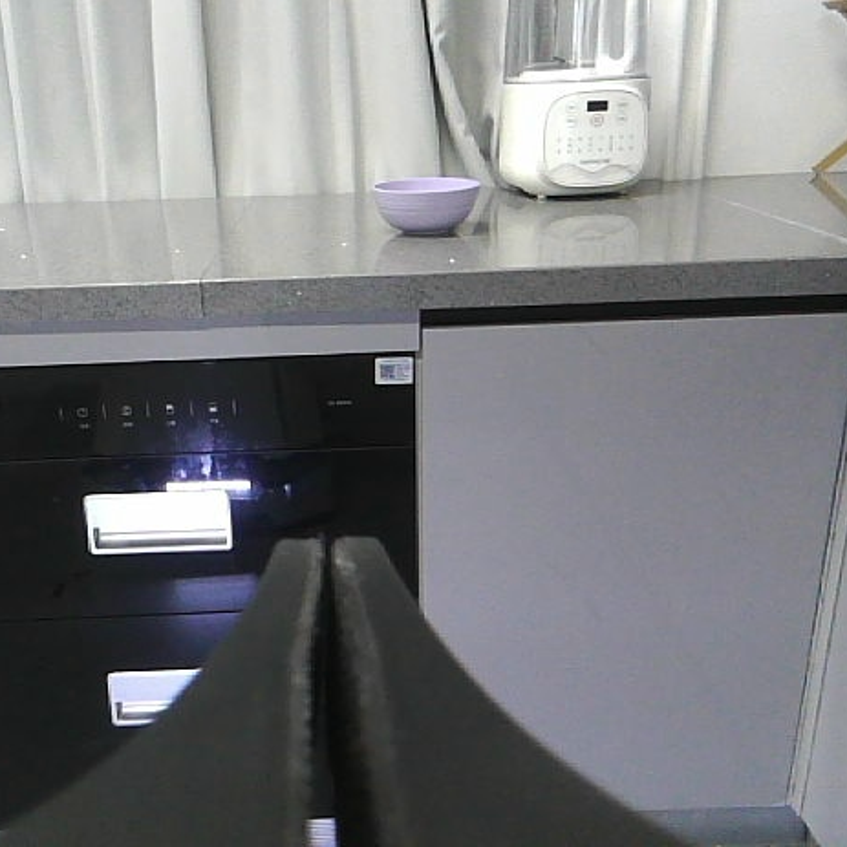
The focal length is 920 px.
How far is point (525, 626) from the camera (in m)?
1.099
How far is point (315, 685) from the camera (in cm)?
9.1
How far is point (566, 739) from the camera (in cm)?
115.8
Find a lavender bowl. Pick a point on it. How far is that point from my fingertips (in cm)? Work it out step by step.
Where the fingertips would meet: at (331, 609), depth ≈ 12.0 cm
Lavender bowl: at (427, 205), depth ≈ 108.9 cm
Ahead = object depth − fingertip depth = 108.9 − 12.0 = 96.9 cm
Right of the fingertips ≈ 11.5 cm
Down from the fingertips ≈ -23.8 cm
Total distance = √(ahead² + right² + down²) = √(96.9² + 11.5² + (-23.8)²) = 100.4 cm
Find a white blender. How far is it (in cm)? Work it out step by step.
Pixel: (573, 128)
Edge pixels: (503, 83), (648, 83)
Size in the image = 648 − 503 = 145 px
Physical size ≈ 20.6 cm
Depth = focal length × physical size ÷ size in the image = 920 × 20.6 ÷ 145 = 130.7 cm
